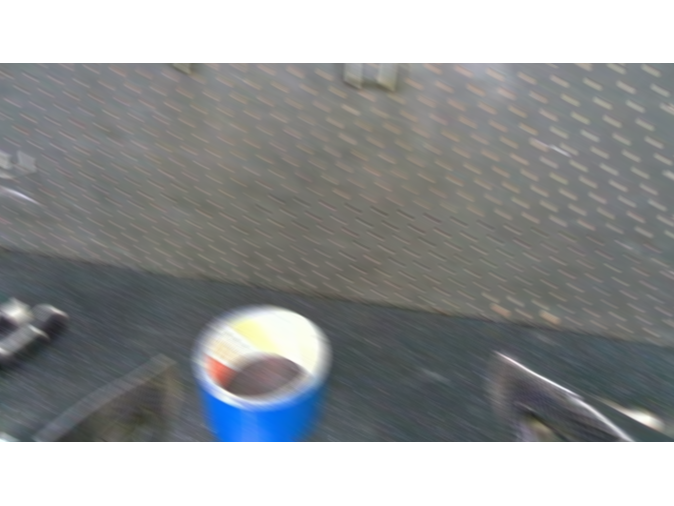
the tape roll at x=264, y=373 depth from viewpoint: 0.290 meters
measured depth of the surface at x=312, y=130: 0.323 meters
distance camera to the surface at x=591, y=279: 0.349 meters
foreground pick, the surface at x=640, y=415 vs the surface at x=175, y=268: the surface at x=640, y=415
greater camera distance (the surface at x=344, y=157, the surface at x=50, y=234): the surface at x=50, y=234
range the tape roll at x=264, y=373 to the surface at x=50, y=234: 0.331 meters
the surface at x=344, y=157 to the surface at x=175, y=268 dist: 0.239 meters
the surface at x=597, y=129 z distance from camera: 0.296 meters
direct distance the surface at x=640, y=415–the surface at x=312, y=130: 0.368 meters
